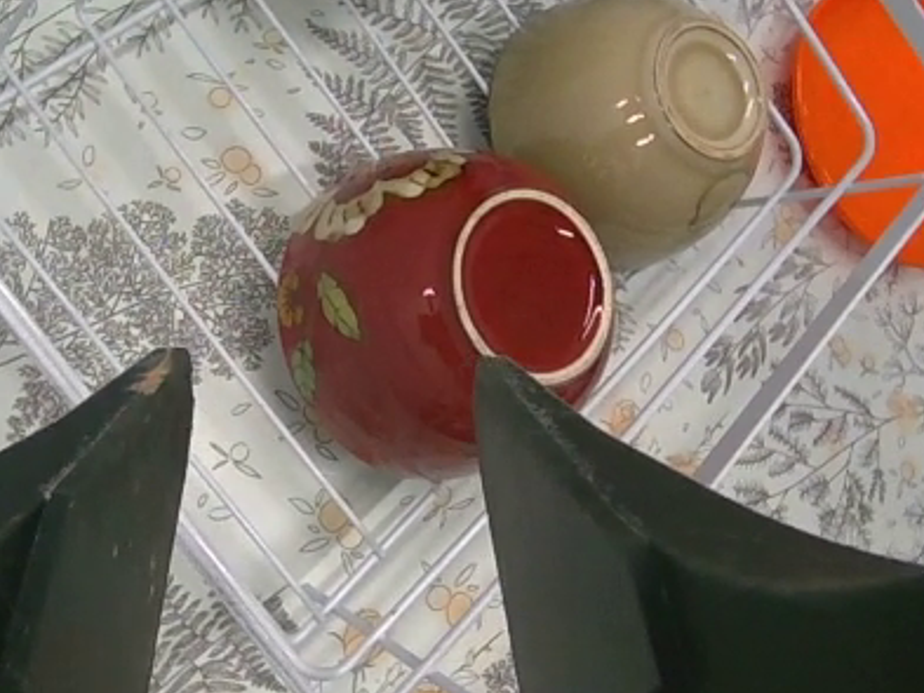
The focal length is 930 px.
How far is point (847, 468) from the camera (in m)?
0.42
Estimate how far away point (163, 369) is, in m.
0.13
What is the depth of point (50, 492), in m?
0.09
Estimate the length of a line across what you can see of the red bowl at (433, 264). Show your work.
Physical size ≈ 10.3 cm
Edge pixels: (298, 385), (581, 218)
Apparent size = √((581 - 298)² + (385 - 218)²) = 329 px
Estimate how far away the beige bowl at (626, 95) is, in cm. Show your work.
Physical size ≈ 10.0 cm
Edge pixels: (538, 14), (730, 205)
Apparent size = √((730 - 538)² + (205 - 14)²) = 271 px
Depth = focal length × physical size / apparent size = 930 × 10.0 / 271 = 34.3 cm
